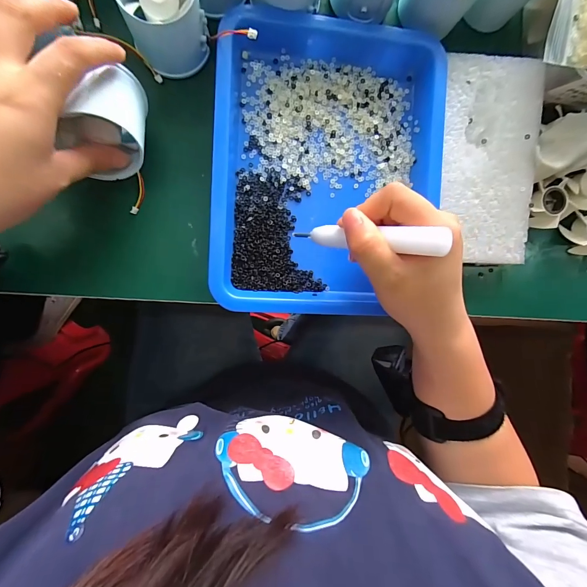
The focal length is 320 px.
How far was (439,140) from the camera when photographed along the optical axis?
0.815 ft

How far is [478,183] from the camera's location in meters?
0.259

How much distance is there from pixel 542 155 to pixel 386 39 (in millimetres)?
155

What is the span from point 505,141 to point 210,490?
1.064 feet

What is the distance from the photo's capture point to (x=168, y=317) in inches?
16.60

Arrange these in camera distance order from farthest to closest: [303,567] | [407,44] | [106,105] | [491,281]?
[491,281] → [407,44] → [106,105] → [303,567]

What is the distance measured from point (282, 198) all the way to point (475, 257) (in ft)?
0.548

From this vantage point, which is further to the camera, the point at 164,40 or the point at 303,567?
the point at 164,40

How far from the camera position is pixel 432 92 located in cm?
24.7

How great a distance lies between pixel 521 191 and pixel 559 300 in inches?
4.59

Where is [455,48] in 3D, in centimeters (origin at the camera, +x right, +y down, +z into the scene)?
(14.5, -21.9, 28.2)

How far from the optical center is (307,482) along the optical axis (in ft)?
0.635

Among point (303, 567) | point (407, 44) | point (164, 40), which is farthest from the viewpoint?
point (407, 44)

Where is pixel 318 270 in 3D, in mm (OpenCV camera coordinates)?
(21, -20, 265)

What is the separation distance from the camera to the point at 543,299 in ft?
0.977

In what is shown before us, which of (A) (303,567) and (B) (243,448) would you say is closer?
(A) (303,567)

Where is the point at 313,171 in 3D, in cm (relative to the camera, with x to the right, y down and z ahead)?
(1.6, -9.9, 25.9)

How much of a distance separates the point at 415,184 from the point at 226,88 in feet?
0.540

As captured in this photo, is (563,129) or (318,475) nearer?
(318,475)

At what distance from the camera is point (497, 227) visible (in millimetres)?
263

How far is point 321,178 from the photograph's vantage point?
26.0cm

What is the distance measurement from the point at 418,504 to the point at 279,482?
0.261ft

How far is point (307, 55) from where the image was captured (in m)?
0.253
